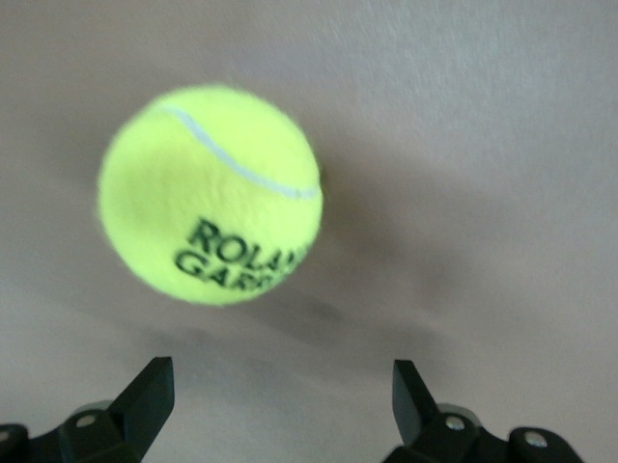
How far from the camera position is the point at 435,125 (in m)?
0.14

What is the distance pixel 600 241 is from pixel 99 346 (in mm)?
233

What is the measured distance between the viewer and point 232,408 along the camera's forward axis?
7.51 inches

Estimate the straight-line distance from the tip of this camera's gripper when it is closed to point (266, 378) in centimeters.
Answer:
2.5

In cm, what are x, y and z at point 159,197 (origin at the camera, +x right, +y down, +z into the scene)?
(-4.3, -1.0, 10.6)

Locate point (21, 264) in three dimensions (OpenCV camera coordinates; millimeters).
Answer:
(-143, 16, 182)

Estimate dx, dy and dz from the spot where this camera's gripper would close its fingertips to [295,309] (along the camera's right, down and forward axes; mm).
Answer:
(4, -25, 6)

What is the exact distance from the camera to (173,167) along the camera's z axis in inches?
4.08

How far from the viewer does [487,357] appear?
16.5cm

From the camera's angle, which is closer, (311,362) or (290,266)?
(290,266)

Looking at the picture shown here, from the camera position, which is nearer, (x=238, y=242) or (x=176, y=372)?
(x=238, y=242)

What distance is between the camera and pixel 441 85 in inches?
5.37

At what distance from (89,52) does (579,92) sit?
7.36 inches

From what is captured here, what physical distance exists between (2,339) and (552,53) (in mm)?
284

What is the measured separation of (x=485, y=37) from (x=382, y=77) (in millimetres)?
37

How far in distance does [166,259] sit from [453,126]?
112mm

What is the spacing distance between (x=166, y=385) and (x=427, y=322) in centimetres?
11.0

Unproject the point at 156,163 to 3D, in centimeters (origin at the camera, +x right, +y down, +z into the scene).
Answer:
(-4.3, -1.9, 10.4)

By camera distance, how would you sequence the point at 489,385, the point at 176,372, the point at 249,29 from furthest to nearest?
the point at 176,372 → the point at 489,385 → the point at 249,29

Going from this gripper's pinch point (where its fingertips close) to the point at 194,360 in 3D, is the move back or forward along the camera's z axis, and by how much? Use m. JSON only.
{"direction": "forward", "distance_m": 0.022}

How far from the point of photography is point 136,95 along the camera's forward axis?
0.15 meters

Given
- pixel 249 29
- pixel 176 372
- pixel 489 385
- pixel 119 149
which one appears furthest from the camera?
pixel 176 372

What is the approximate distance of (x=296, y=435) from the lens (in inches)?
7.49

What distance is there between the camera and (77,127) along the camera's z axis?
0.521 feet

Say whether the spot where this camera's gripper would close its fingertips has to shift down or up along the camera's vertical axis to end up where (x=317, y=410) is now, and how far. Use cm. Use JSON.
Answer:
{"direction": "down", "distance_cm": 2.8}

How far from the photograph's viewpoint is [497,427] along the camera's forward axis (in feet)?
0.57
